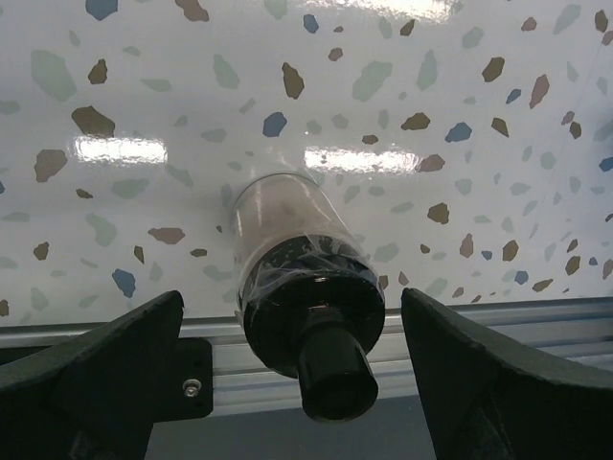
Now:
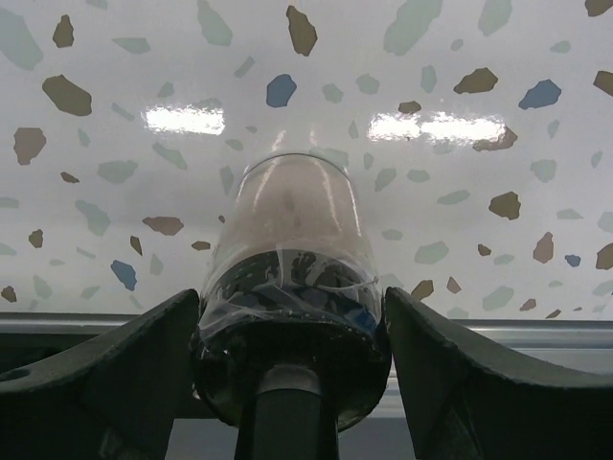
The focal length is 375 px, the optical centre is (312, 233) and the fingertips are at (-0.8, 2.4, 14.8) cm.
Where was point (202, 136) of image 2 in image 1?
[208, 159]
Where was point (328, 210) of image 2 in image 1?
[320, 213]
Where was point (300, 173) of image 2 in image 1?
[292, 187]
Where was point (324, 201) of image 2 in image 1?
[314, 208]
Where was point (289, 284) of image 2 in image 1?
[322, 253]
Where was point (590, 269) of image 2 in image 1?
[499, 261]
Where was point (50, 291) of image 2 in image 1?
[46, 303]
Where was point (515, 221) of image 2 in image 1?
[446, 225]
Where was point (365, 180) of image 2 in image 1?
[337, 194]
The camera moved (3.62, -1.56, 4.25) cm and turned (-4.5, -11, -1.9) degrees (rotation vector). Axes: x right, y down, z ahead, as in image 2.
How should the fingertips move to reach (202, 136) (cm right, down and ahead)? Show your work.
In image 1: (208, 159)
Lens distortion: small
Corrected for the turn = (208, 159) rotated by (4.5, 11, 1.9) degrees = (284, 129)
Shift in x = 284 - 202 = 82 px
Pixels from centre = 284 - 312 = -28 px
Depth = (focal length · move right - pixels from centre · move ahead) / shift = (375 · 3.62 - (-28) · 4.25) / 82 = (1357.5 - (-119)) / 82 = 1476.5 / 82 = 18.0 cm
Right of the camera = (x - centre x) · depth / focal length = (202 - 312) · 18.0 / 375 = -5.3 cm
Down from the camera = (y - centre y) · depth / focal length = (136 - 233) · 18.0 / 375 = -4.7 cm
From the fingertips = (right, down, depth) - fingertips = (-5.3, -4.7, 18.0) - (-0.8, 2.4, 14.8) = (-4.5, -7.1, 3.2) cm
Between the fingers? no
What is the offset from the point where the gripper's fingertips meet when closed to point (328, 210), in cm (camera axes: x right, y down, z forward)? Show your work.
In image 1: (320, 213)
Lens distortion: small
Corrected for the turn = (320, 213) rotated by (4.5, 11, 1.9) degrees = (395, 184)
Shift in x = 395 - 328 = 67 px
Pixels from centre = 395 - 312 = 83 px
Depth = (focal length · move right - pixels from centre · move ahead) / shift = (375 · 3.62 - 83 · 4.25) / 67 = (1357.5 - 352.75) / 67 = 1004.75 / 67 = 15.0 cm
Right of the camera = (x - centre x) · depth / focal length = (328 - 312) · 15.0 / 375 = 0.6 cm
Down from the camera = (y - centre y) · depth / focal length = (210 - 233) · 15.0 / 375 = -0.9 cm
From the fingertips = (right, down, depth) - fingertips = (0.6, -0.9, 15.0) - (-0.8, 2.4, 14.8) = (1.4, -3.3, 0.2) cm
Between the fingers? no
